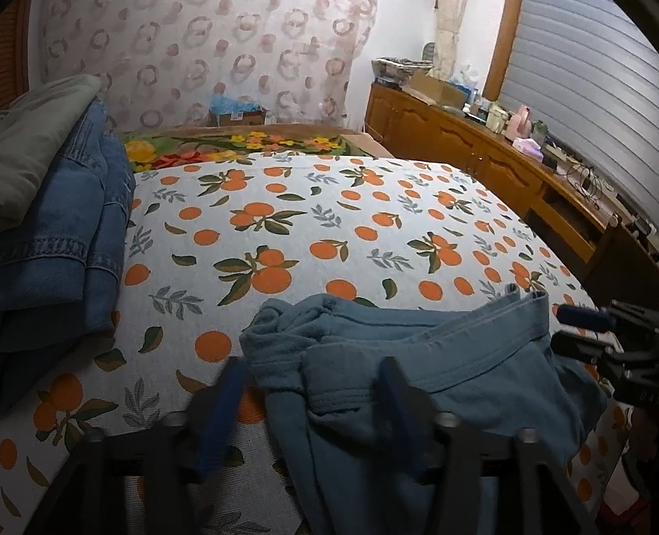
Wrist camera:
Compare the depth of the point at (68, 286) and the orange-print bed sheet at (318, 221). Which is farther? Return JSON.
{"answer": "orange-print bed sheet at (318, 221)"}
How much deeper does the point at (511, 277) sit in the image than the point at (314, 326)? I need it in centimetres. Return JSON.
{"answer_cm": 11.0}
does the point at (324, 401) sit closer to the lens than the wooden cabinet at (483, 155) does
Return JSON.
{"answer": true}
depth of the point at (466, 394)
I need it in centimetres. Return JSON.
{"answer_cm": 12.8}
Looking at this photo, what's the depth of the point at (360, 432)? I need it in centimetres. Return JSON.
{"answer_cm": 10.3}
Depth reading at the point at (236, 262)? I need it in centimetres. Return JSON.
{"answer_cm": 20.3}
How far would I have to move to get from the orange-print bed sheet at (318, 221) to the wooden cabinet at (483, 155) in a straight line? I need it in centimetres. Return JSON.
{"answer_cm": 142.6}
